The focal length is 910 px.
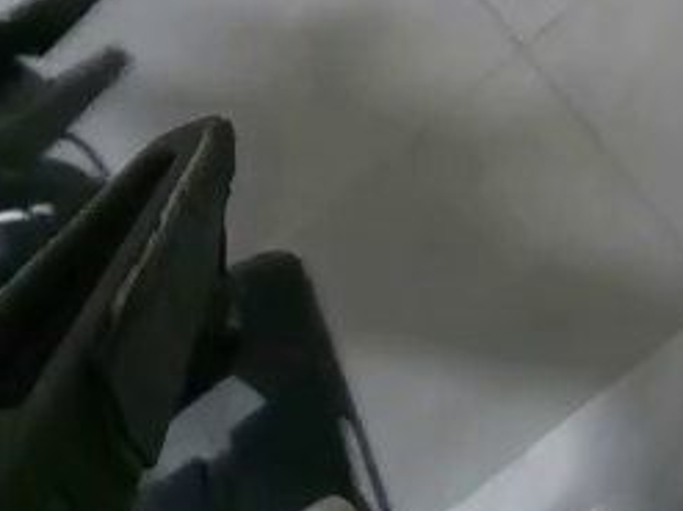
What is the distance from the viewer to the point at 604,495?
849mm

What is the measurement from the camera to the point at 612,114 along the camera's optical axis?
0.650 meters

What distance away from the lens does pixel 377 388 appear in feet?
2.713

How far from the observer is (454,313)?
776mm

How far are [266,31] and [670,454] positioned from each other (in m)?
0.532

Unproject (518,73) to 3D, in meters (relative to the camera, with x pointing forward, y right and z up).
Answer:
(0.624, 0.126, 0.129)

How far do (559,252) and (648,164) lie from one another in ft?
0.350

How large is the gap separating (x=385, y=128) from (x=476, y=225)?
11.8cm

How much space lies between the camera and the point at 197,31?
602 mm

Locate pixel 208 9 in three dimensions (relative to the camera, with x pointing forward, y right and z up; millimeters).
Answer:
(592, -83, 158)

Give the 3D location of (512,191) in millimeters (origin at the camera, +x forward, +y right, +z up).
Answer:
(694, 135, 49)

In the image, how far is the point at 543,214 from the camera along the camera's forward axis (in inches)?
27.94

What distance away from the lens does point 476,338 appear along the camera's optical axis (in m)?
0.797

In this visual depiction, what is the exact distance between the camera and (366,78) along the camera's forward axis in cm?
62.6

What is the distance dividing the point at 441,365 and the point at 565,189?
0.210 meters

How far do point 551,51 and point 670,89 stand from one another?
0.104 meters

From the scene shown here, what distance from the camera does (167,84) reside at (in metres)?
0.628

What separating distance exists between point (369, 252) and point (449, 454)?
27.3cm
